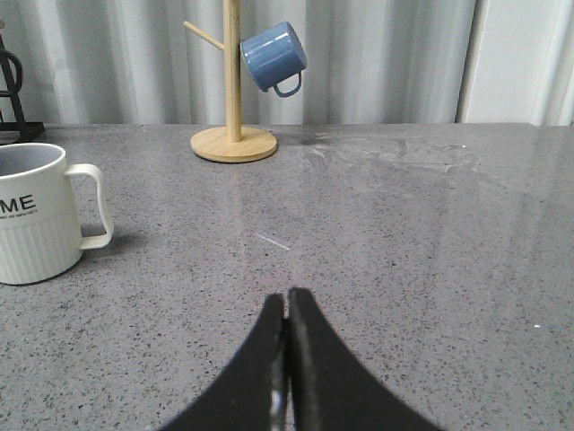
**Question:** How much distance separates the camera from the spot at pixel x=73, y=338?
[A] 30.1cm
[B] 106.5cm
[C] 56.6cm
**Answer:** [A] 30.1cm

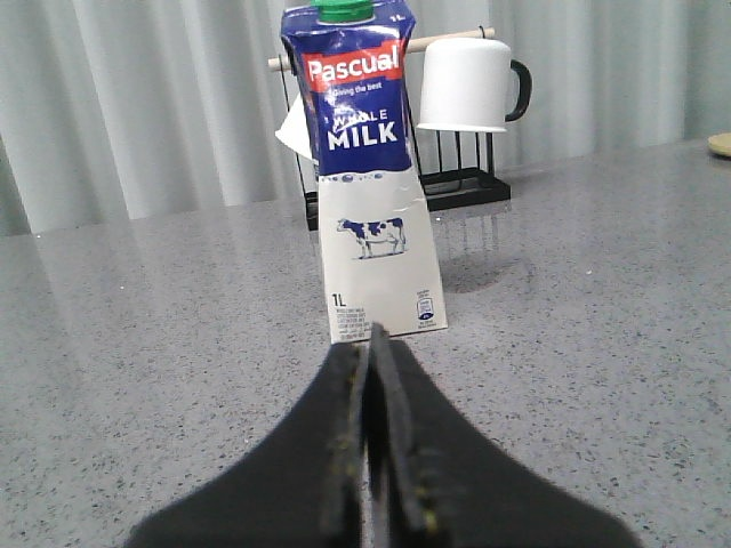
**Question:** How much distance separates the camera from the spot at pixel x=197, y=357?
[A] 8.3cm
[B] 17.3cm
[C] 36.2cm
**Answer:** [C] 36.2cm

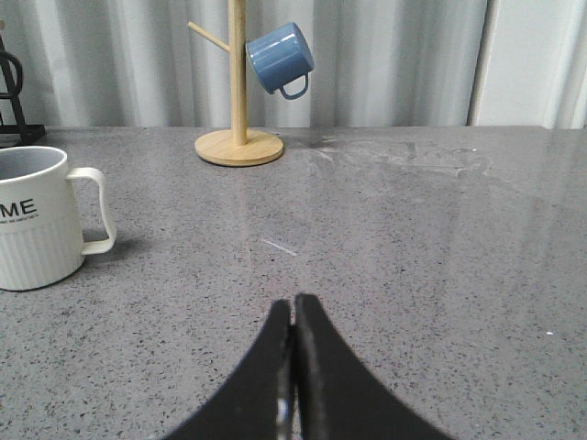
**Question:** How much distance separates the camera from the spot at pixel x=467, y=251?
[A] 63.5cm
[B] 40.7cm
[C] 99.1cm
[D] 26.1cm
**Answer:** [B] 40.7cm

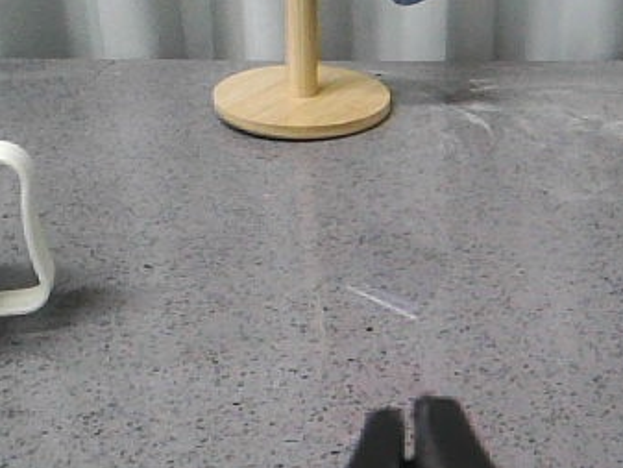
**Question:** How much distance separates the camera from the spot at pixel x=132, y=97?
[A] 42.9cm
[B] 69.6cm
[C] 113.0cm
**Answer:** [B] 69.6cm

